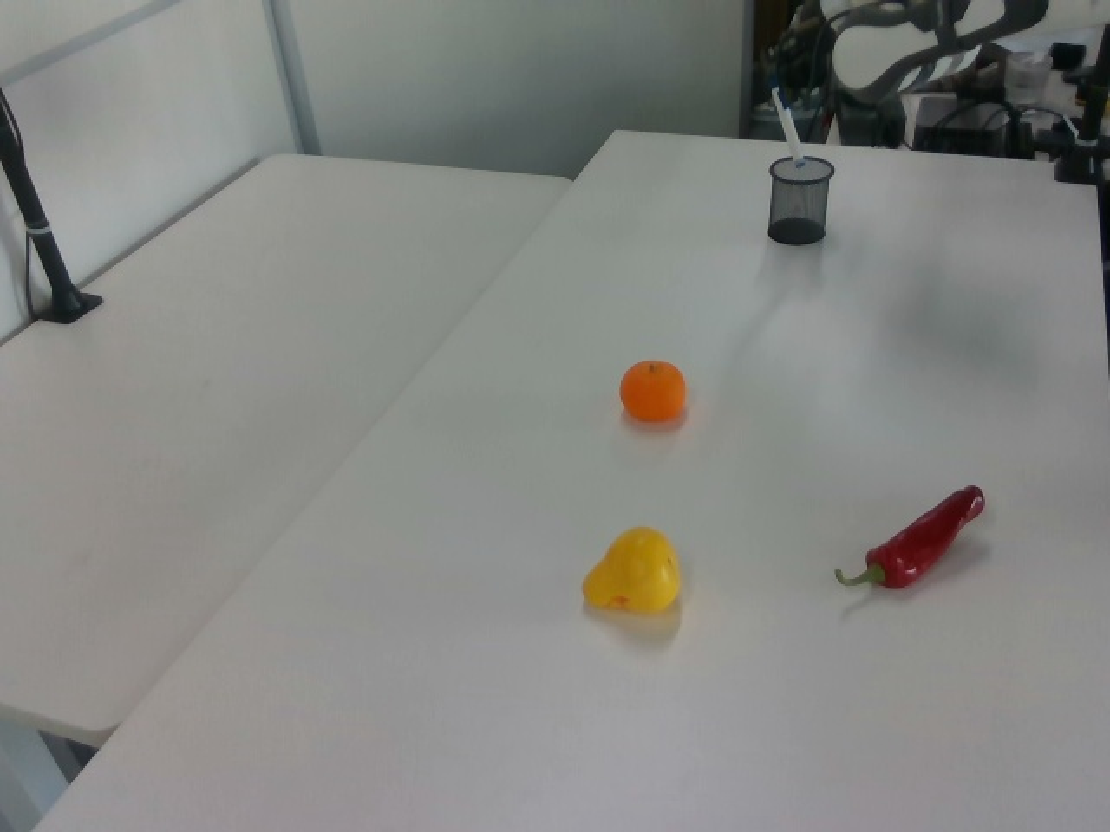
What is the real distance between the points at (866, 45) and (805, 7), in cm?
21.6
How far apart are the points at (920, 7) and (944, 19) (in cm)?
3.2
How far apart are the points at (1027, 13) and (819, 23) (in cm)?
33.7
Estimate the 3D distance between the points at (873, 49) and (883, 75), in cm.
3.0
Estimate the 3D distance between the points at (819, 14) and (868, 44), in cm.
19.1
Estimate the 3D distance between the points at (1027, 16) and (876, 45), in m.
0.162
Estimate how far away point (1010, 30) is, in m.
1.019
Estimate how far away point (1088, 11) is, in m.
0.985
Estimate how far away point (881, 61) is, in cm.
112.6
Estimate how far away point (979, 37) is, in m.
1.041
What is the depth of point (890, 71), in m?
1.129
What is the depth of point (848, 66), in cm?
115.5
